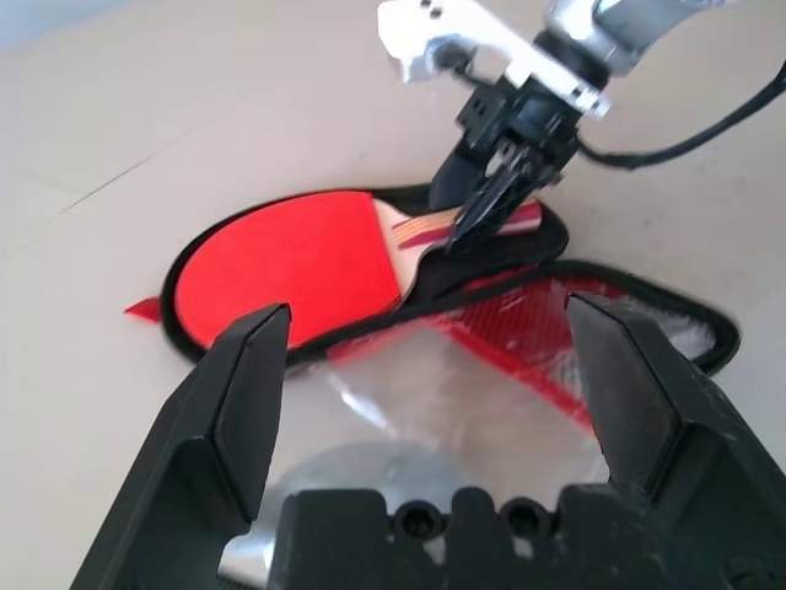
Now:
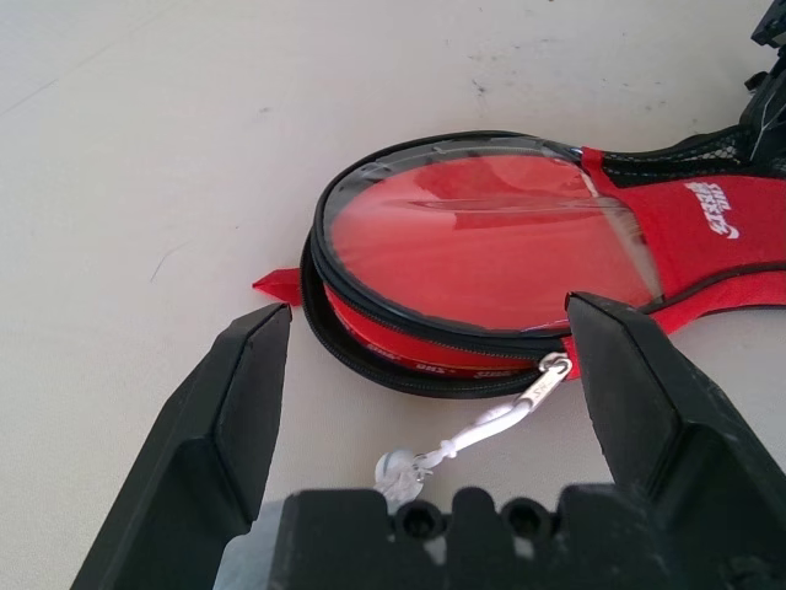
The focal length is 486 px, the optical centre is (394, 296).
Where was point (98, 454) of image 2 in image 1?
hidden
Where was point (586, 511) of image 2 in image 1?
on the gripper
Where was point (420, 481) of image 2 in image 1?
hidden
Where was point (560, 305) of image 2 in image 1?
hidden
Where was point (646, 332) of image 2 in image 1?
on the gripper
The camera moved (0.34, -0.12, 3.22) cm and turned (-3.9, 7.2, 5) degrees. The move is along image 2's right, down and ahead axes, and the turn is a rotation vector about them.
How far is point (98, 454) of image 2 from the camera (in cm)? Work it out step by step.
In image 1: hidden, so can't triangulate
Depth by eye ≈ 20.7 cm
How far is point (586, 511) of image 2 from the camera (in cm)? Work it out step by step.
In image 1: it moves with the camera, so can't triangulate
Depth by eye ≈ 6.3 cm
